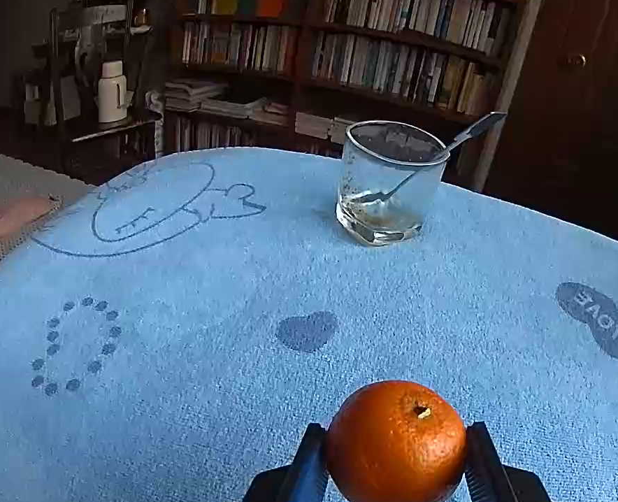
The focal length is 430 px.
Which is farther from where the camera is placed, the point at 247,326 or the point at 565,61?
the point at 565,61

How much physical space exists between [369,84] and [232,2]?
838 mm

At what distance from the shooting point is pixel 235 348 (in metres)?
0.214

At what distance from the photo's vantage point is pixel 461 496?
0.153 meters

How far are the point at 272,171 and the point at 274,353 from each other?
0.708 feet

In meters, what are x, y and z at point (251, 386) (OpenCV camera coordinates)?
(-0.029, 0.063, 0.195)

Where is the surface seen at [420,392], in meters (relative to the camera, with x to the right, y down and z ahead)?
(0.029, 0.037, 0.106)

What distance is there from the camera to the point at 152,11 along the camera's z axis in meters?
2.195

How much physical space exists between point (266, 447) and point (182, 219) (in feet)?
0.624

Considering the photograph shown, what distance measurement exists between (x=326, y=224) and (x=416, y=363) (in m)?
0.145

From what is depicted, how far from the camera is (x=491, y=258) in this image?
310 millimetres

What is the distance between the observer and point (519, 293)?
278 mm

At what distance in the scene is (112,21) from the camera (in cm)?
166.1

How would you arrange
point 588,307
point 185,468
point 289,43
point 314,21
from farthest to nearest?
1. point 289,43
2. point 314,21
3. point 588,307
4. point 185,468

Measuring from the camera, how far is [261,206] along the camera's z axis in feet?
1.111

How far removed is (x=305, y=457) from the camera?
9.6cm

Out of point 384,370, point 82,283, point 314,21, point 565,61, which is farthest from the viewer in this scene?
point 314,21

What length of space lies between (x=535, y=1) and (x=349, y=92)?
86.6 centimetres

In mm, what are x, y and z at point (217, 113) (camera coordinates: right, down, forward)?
(-467, -682, 2029)

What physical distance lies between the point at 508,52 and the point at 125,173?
1.487 m

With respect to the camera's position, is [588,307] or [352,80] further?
[352,80]

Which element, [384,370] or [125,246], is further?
[125,246]

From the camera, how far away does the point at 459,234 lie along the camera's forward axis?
0.333m
